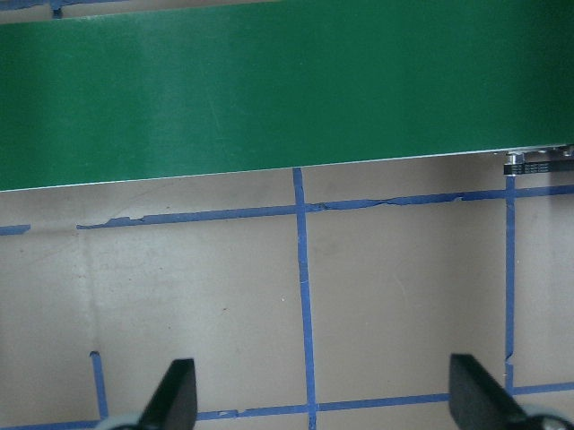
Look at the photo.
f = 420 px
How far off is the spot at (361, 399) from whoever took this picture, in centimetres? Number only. 49.8
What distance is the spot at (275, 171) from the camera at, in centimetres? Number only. 46.2
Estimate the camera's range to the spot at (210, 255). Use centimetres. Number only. 47.2
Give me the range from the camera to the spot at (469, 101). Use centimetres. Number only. 38.7
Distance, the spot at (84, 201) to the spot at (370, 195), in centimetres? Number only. 31.8
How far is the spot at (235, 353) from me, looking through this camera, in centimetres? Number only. 48.7
